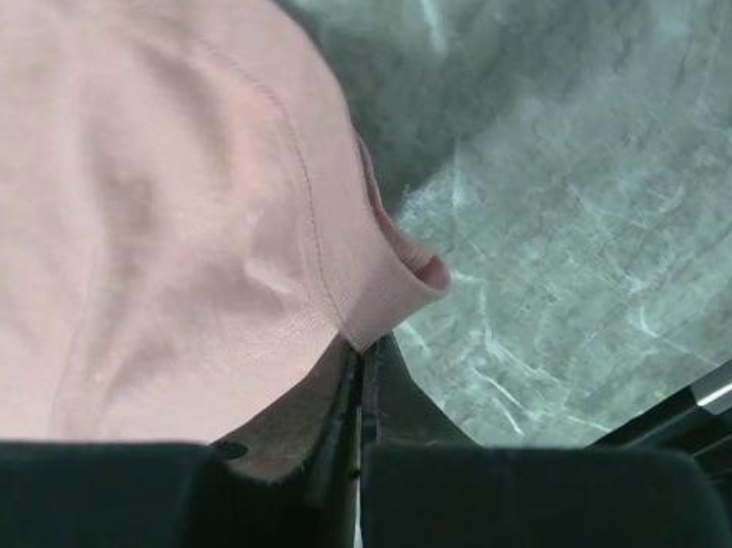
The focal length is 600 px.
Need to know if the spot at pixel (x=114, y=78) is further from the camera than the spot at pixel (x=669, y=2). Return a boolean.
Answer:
true
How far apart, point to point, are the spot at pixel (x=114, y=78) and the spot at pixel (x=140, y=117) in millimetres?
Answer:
12
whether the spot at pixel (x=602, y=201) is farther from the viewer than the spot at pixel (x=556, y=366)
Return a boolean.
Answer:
false
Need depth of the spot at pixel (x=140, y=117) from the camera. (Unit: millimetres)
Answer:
165
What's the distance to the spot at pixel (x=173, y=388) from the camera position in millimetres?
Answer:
234
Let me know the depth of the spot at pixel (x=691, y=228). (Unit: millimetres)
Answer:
166
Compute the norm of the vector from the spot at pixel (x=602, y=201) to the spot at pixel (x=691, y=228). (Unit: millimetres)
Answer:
28
